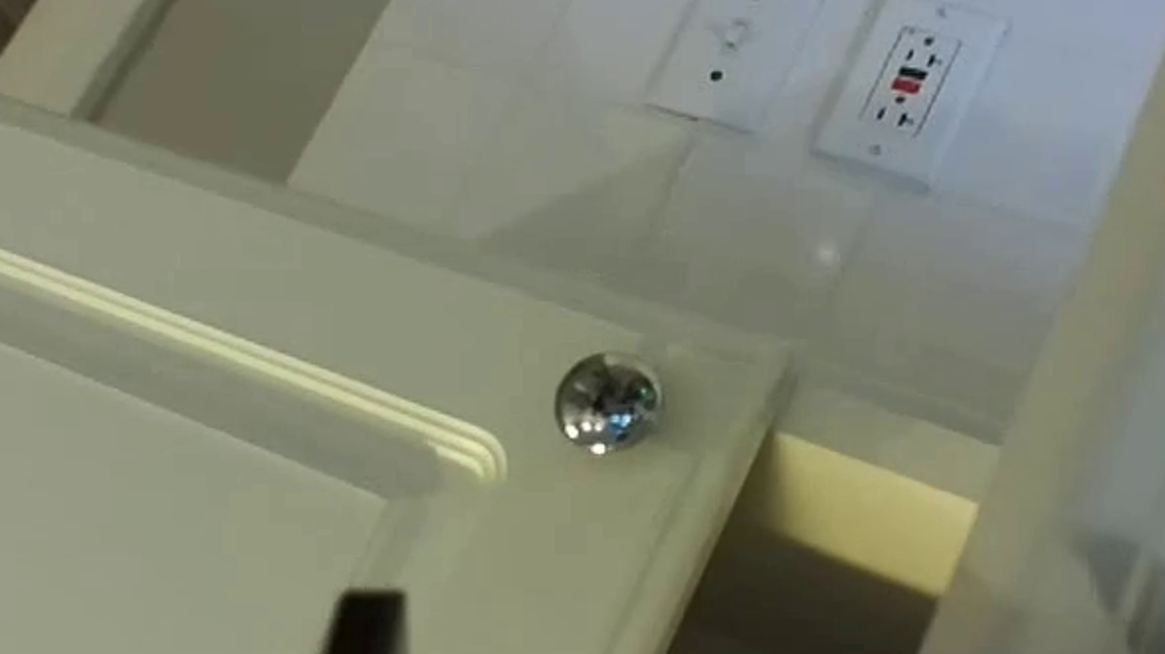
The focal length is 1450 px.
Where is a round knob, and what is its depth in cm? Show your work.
Location: (607, 389)
Edges: (558, 419), (659, 383)
Size in pixels = √((659 - 558)² + (419 - 383)²) = 107 px
True size ≈ 3.0 cm
Depth = focal length × true size / size in pixels = 1450 × 3.0 / 107 = 40.7 cm
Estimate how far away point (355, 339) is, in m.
0.45
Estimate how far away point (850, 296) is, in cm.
78.1
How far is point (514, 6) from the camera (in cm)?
90.4
